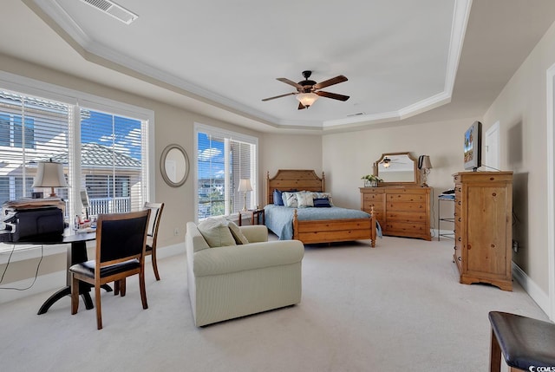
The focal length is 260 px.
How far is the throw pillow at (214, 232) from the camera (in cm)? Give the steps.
Endpoints: (197, 225), (236, 244)
Actual size ≈ 38.7 cm
Apparent size = √((236 - 197)² + (244 - 225)²) = 43 px
Depth = focal length · actual size / apparent size = 260 · 38.7 / 43 = 234.0 cm
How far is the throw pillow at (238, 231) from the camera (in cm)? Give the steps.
Endpoints: (228, 221), (244, 244)
Actual size ≈ 26.9 cm
Apparent size = √((244 - 228)² + (244 - 221)²) = 28 px
Depth = focal length · actual size / apparent size = 260 · 26.9 / 28 = 249.8 cm
